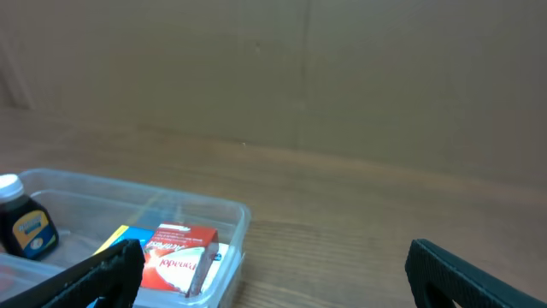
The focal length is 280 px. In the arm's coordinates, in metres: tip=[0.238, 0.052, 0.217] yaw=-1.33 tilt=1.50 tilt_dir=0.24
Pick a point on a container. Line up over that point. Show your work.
Container: at (91, 204)
Going straight down, the gripper lands: below the image
Offset right in the image ≈ -0.245 m
Offset up in the image ≈ 0.232 m
Image right, in the arm's axes = (cos(yaw), sin(yaw)) = (cos(-1.33), sin(-1.33)) = (0.238, -0.971)
Image up, in the arm's axes = (-sin(yaw), cos(yaw)) = (0.971, 0.238)
Move = offset right * image right + offset up * image up = -0.245 * (0.238, -0.971) + 0.232 * (0.971, 0.238) = (0.167, 0.293) m
Goal = tip + move = (0.238, 0.052) + (0.167, 0.293) = (0.405, 0.345) m
Distance to move = sqrt(0.167^2 + 0.293^2) = 0.337 m
Lined up already (within 0.02 m)? 0.337 >= 0.02, so no
